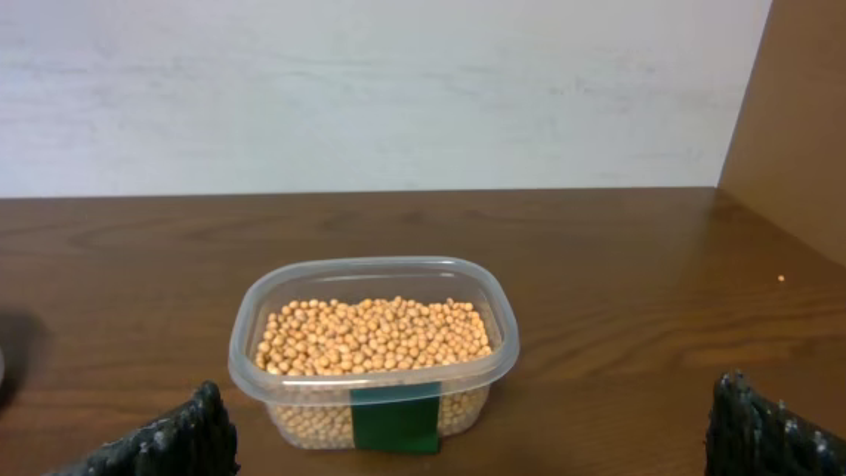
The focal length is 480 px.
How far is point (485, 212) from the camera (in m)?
0.573
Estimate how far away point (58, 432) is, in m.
0.284
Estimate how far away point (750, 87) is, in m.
0.627
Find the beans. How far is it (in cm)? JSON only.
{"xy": [374, 336], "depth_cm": 27.8}
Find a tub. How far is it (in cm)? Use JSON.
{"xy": [290, 388], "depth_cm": 23.3}
